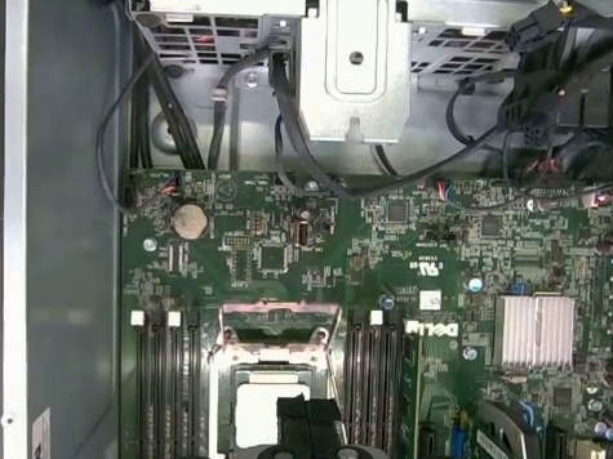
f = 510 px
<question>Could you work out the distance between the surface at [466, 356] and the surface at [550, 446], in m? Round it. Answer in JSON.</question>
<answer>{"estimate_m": 0.08}</answer>
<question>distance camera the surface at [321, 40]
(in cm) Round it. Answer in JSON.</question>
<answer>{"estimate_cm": 22}</answer>
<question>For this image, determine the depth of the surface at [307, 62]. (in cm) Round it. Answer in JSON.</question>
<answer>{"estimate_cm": 22}</answer>
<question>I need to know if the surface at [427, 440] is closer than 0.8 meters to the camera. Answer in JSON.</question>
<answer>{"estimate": true}</answer>
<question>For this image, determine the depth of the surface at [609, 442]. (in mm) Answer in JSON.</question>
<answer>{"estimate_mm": 333}</answer>
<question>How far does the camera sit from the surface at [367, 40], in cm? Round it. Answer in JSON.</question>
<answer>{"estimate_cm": 22}</answer>
